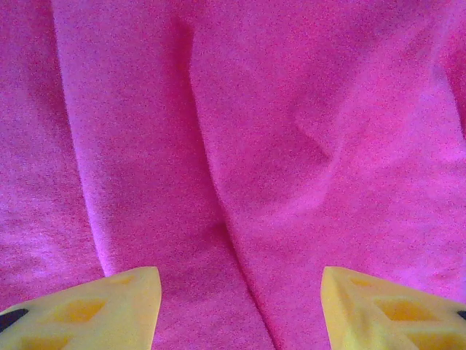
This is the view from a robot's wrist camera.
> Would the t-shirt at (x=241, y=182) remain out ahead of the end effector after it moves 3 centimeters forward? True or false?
True.
